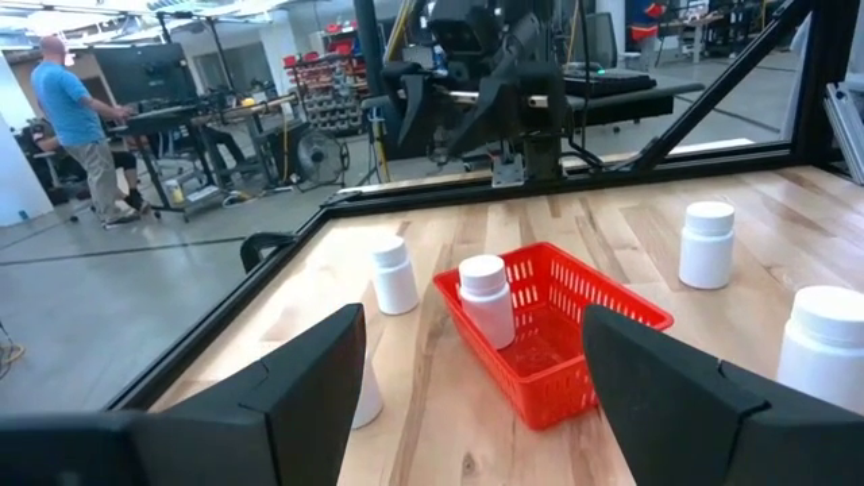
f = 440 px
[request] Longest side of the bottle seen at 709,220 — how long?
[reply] Roughly 7.6 centimetres
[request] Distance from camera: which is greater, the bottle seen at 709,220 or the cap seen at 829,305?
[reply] The bottle
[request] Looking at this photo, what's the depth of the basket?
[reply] Roughly 25.7 centimetres
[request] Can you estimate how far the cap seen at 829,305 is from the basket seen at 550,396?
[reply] Roughly 15.9 centimetres
